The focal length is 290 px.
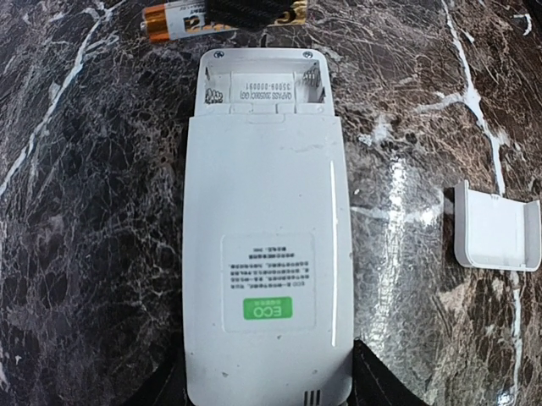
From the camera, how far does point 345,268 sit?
3.45 inches

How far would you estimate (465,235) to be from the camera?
9.8 cm

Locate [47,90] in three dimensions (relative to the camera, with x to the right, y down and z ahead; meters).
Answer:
(-0.120, -0.063, 0.121)

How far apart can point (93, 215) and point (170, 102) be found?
5.9 cm

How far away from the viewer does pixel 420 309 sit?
0.100m

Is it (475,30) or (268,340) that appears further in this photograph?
(475,30)

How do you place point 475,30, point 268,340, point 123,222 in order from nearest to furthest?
1. point 268,340
2. point 123,222
3. point 475,30

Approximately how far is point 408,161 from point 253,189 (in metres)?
0.070

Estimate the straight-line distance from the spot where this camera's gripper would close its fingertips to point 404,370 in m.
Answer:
0.056

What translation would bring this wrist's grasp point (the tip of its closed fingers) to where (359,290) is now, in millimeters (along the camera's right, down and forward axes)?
(34, -21, 10)

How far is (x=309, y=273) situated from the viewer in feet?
0.284

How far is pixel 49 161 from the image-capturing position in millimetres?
112

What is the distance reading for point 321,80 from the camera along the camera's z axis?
0.105 m

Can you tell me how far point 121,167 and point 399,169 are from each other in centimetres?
11.7

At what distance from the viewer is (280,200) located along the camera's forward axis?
0.300 ft

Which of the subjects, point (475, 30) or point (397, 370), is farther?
point (475, 30)

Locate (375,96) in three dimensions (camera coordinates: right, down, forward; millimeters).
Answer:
(51, -50, 120)

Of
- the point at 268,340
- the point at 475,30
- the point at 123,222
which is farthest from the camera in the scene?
the point at 475,30

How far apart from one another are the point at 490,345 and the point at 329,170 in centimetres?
11.5

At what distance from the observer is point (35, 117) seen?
11.8 cm

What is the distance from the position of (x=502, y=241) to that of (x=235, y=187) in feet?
0.407

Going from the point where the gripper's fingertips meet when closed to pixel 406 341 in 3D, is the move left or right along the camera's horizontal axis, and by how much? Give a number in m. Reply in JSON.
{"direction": "right", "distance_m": 0.055}

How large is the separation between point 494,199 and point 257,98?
11.9 centimetres

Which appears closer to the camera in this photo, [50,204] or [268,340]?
[268,340]

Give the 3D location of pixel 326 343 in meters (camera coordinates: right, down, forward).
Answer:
(0.020, 0.043, 0.082)

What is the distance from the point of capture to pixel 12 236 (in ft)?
0.342

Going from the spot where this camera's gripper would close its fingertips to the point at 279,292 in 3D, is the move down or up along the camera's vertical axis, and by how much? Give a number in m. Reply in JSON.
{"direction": "up", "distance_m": 0.027}
